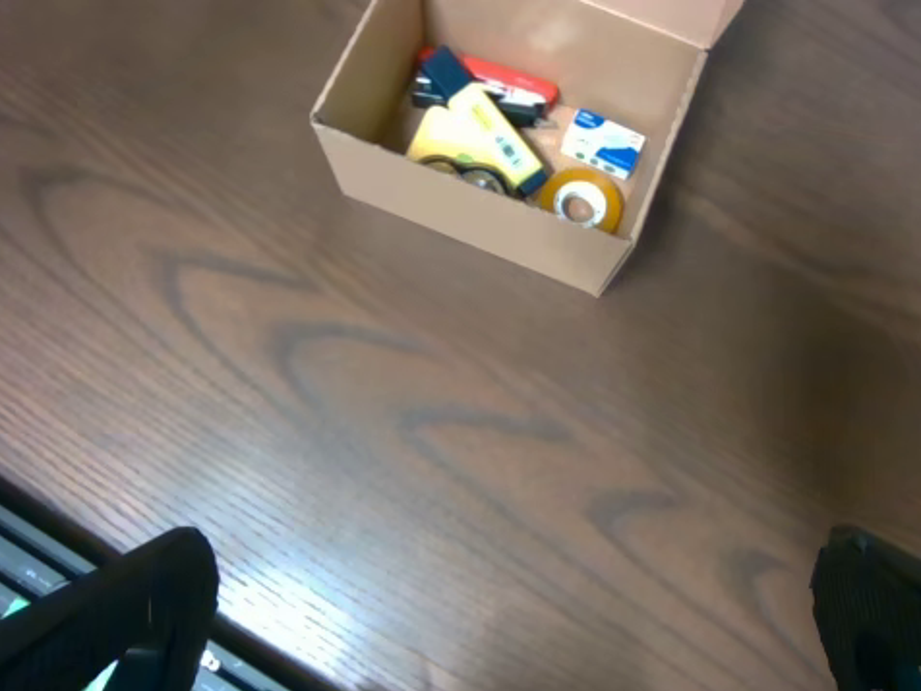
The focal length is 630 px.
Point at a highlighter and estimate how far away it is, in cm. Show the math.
Pixel: (457, 86)
Endpoints: (433, 55), (536, 190)
Size in the image = √((536 − 433)² + (190 − 55)²) = 170 px
Actual size ≈ 11.4 cm
Distance = focal length × actual size ÷ size in the image = 630 × 11.4 ÷ 170 = 42.2 cm
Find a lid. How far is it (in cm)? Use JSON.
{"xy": [697, 31], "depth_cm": 36.4}
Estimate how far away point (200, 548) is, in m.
0.095
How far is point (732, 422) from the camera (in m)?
0.419
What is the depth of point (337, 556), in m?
0.385
